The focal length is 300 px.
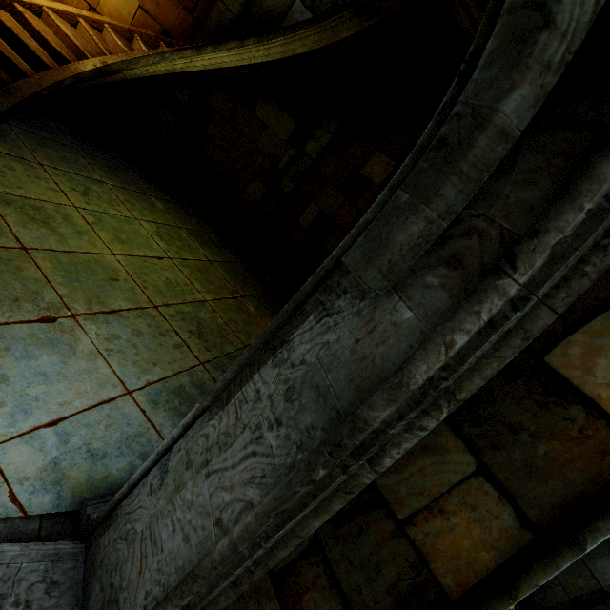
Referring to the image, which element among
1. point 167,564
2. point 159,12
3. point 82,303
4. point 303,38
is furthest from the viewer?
point 159,12

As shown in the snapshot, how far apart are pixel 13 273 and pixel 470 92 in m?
4.40

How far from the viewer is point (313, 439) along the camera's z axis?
3.39 feet

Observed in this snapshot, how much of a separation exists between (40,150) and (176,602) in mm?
7156

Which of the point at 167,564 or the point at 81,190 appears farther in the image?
the point at 81,190

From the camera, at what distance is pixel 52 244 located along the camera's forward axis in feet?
13.1

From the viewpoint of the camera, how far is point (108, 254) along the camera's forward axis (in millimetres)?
4613

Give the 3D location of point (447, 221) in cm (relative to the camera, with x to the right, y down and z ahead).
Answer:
(42, -25, 90)

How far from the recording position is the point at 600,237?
0.75 m

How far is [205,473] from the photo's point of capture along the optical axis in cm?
136

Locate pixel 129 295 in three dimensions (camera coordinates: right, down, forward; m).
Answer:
(-2.46, -0.13, 4.26)

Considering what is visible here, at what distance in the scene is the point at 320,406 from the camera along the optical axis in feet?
3.45

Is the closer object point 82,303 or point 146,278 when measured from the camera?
point 82,303

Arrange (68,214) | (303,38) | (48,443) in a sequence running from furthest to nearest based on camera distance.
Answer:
(303,38), (68,214), (48,443)

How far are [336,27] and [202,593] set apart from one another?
7.13 metres

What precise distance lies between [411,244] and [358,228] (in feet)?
0.91

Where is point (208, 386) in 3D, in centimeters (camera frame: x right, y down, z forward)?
(-128, 108, 402)

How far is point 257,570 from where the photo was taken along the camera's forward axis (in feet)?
4.00

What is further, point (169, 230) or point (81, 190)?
point (169, 230)

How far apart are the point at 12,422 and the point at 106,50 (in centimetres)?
614

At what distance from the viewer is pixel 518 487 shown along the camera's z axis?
1.35 m

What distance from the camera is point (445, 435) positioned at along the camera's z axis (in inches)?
61.5

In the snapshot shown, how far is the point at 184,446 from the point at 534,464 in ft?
5.33
